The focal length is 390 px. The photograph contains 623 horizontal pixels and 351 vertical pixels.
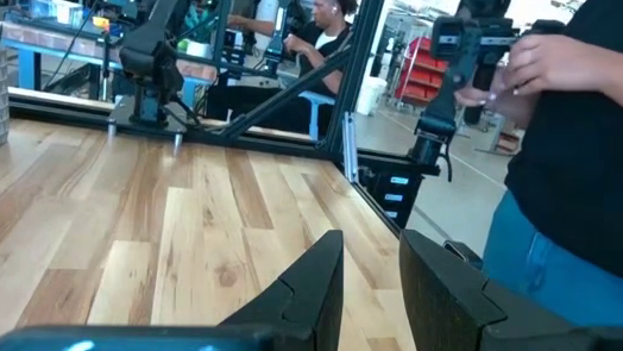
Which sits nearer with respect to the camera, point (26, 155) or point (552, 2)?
point (26, 155)

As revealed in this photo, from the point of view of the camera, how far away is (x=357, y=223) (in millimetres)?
580

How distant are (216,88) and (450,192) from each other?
2530mm

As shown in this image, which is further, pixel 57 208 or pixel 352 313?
pixel 57 208

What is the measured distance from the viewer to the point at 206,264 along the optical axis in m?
0.404

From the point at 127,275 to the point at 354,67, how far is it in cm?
56.4

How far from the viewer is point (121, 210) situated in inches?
18.44

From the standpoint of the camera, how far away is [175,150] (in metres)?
0.686

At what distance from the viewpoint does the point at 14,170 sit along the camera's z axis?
497mm

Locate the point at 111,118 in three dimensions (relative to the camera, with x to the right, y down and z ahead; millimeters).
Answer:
(-345, -99, 693)

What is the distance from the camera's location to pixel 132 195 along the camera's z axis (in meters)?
0.505

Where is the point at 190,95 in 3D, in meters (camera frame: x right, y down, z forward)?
(-0.494, -0.328, 1.634)

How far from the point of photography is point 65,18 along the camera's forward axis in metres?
1.715

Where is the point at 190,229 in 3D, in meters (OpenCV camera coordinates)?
(-0.140, 0.063, 0.461)

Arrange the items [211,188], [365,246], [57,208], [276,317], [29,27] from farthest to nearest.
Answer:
[29,27], [211,188], [365,246], [57,208], [276,317]

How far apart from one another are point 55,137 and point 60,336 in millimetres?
697

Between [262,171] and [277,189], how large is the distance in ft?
0.223

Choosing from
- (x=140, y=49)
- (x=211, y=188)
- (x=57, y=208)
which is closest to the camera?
(x=57, y=208)

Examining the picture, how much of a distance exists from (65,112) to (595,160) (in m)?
0.794

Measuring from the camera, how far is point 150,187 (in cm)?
53.6

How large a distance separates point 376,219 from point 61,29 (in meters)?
1.622

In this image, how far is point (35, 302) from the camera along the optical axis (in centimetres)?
31.3
